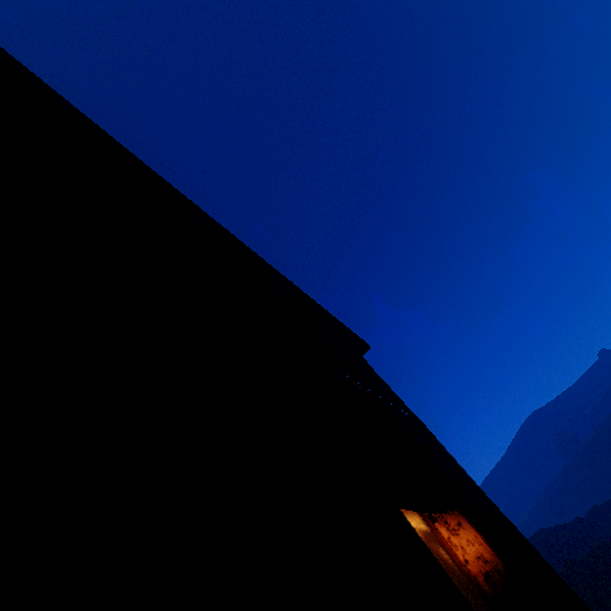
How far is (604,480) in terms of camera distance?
65.1m

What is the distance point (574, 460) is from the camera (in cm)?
7313

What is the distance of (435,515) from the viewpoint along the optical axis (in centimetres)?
376

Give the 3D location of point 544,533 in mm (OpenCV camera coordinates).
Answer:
(25899, 24650, 45515)

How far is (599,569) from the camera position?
25447 mm

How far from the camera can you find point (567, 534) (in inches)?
1559

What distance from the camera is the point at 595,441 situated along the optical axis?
6989cm

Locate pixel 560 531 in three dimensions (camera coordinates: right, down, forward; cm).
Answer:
(2459, 2177, 4043)

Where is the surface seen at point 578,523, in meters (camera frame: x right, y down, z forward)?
(26.87, 21.43, 41.33)

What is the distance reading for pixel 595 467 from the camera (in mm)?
67673

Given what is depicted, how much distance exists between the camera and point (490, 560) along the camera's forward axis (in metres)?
3.39

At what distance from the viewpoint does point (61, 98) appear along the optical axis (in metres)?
4.24
